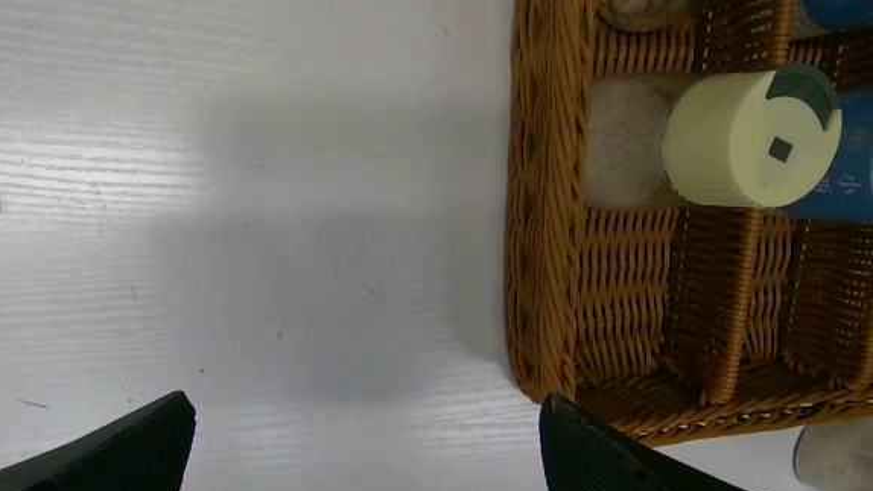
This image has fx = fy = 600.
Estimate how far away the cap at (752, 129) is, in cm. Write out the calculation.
True span: about 4.3 cm
Endpoints: (752, 73), (752, 205)
Span in pixels = 205 - 73 = 132 px
Depth = focal length * true span / span in pixels = 600 * 4.3 / 132 = 19.5 cm
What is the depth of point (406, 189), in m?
0.289
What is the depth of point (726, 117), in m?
0.197
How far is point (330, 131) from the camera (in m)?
0.273
